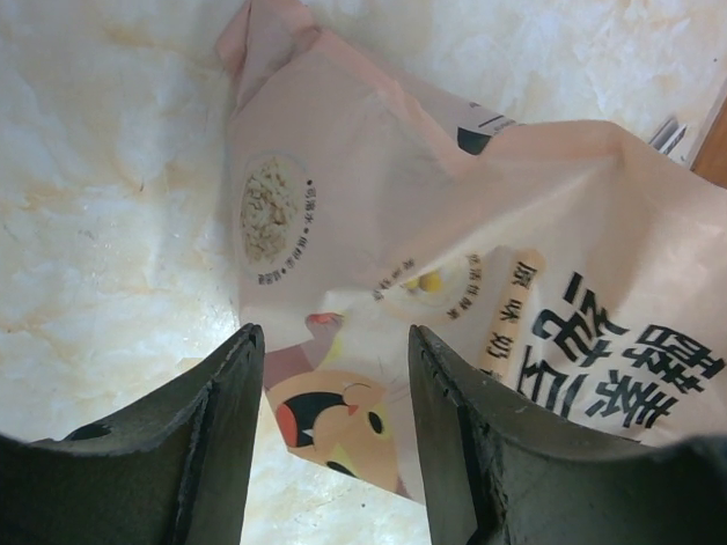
[request] How far off is the point at (669, 390) from whoever took this picture?
[reply] 142mm
[request] Give me the depth of the point at (375, 449).
[reply] 171mm
[request] The point at (718, 244) vs the point at (314, 44): is the first one nearer the camera?
[reply] Yes
[request] dist the point at (442, 525) to the point at (669, 390)?
[reply] 80mm
[request] What distance is the point at (442, 525) from the camera at?
[reply] 104mm
[request] The point at (607, 85) — depth?
[reply] 341mm
[request] Compute the depth of the point at (388, 520) in camera coordinates.
[reply] 414mm
[request] Give an estimate of the distance between the point at (375, 449) and the point at (607, 85).
[reply] 298mm
